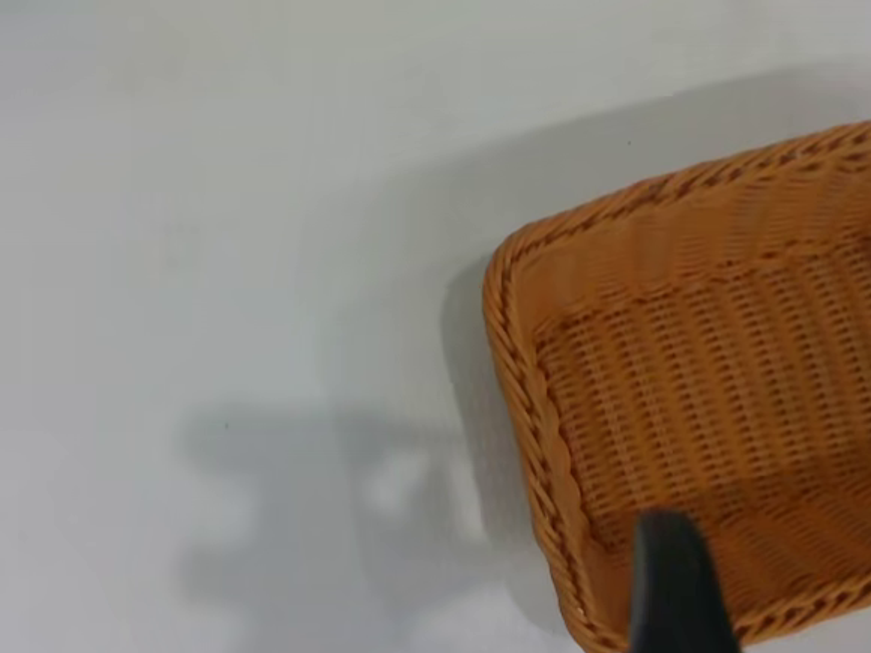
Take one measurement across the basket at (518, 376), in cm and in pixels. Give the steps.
Physical size ≈ 20.7 cm
Opposite edges: (708, 162), (821, 622)
Size in the image = √((821 - 708)² + (622 - 162)²) = 474 px
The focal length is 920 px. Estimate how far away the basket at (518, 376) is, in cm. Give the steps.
Distance = focal length · physical size / size in the image = 920 · 20.7 / 474 = 40.2 cm
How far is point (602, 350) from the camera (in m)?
0.484
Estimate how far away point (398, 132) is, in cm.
49.9
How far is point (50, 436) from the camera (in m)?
0.453
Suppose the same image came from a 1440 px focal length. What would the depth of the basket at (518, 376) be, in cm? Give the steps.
Distance = focal length · physical size / size in the image = 1440 · 20.7 / 474 = 62.9 cm
